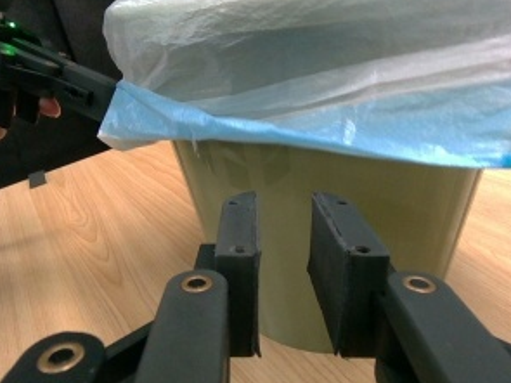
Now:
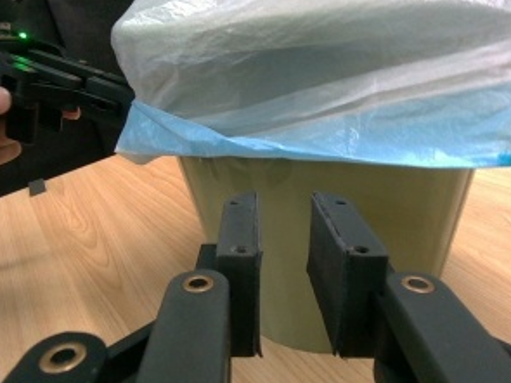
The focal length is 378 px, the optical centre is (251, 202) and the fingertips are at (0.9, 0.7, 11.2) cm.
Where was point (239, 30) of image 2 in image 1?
[233, 10]
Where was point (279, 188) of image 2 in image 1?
[278, 184]
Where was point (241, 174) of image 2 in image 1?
[238, 167]
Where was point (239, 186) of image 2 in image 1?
[236, 181]
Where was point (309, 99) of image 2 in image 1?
[304, 88]
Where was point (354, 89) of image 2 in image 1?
[352, 78]
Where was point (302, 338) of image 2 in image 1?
[303, 338]
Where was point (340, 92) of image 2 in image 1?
[338, 81]
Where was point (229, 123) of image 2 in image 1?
[220, 109]
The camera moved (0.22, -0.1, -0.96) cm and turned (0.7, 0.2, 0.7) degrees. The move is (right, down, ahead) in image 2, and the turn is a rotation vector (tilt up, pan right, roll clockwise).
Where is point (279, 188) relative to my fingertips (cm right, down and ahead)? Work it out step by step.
Same point in image 1: (278, 184)
Lens distortion: small
Without the rotation = (278, 184) rotated by (-0.7, -0.2, -0.7) degrees = (276, 188)
Disparity in x = 276 - 279 = -3 px, too small to triangulate
Depth by eye ≈ 18.5 cm
Right of the camera = (x - centre x) × depth / focal length = (279 - 251) × 18.5 / 378 = 1.4 cm
Down from the camera = (y - centre y) × depth / focal length = (188 - 202) × 18.5 / 378 = -0.7 cm
Offset = (right, down, depth) - fingertips = (1.4, -0.7, 18.5) - (0.9, 0.7, 11.2) = (0.5, -1.4, 7.3) cm
Is that point where the fingertips would close? no
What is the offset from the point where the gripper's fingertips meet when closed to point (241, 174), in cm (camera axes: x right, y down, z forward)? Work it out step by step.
Same point in image 1: (238, 167)
Lens distortion: small
Without the rotation = (238, 167) rotated by (-0.7, -0.2, -0.7) degrees = (236, 172)
Disparity in x = 236 - 241 = -5 px, too small to triangulate
Depth by eye ≈ 18.7 cm
Right of the camera = (x - centre x) × depth / focal length = (241 - 251) × 18.7 / 378 = -0.5 cm
Down from the camera = (y - centre y) × depth / focal length = (174 - 202) × 18.7 / 378 = -1.4 cm
Offset = (right, down, depth) - fingertips = (-0.5, -1.4, 18.7) - (0.9, 0.7, 11.2) = (-1.4, -2.1, 7.5) cm
Is that point where the fingertips would close? no
